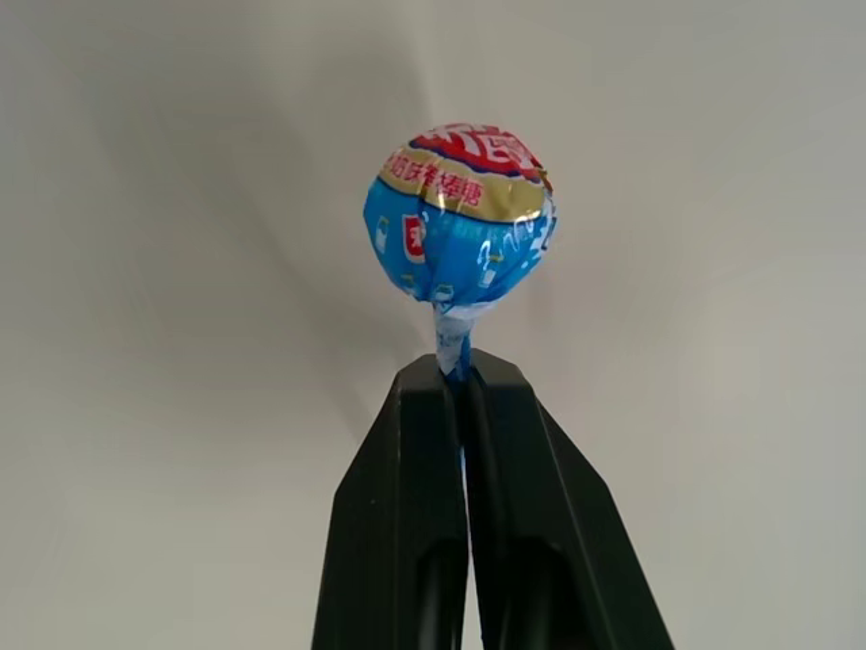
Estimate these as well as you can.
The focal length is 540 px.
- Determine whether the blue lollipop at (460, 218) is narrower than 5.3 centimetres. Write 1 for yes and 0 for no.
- 1
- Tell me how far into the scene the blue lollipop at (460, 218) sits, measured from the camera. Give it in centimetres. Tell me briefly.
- Around 7.2 centimetres.
